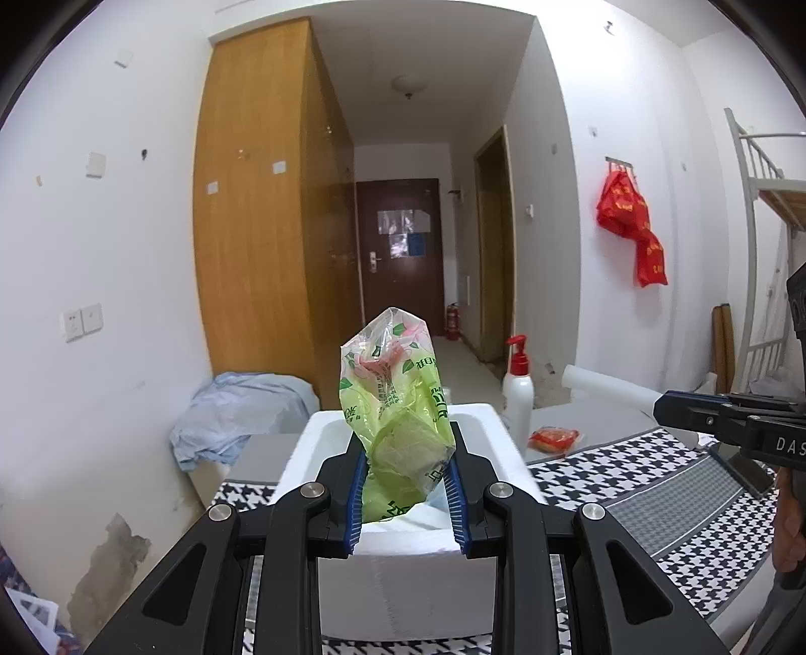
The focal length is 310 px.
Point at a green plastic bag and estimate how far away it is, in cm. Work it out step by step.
Position in the image: (396, 403)
Edge pixels: (345, 421), (447, 404)
Size in the image = √((447 - 345)² + (421 - 404)²) = 103 px
True size ≈ 3.7 cm
Depth = focal length × true size / size in the image = 310 × 3.7 / 103 = 11.1 cm
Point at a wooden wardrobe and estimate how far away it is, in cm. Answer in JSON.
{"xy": [262, 227], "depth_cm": 122.9}
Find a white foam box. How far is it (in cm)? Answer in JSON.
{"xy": [509, 449], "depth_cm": 22.6}
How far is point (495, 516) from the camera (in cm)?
7.3
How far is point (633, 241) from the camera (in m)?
1.209
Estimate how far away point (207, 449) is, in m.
0.954
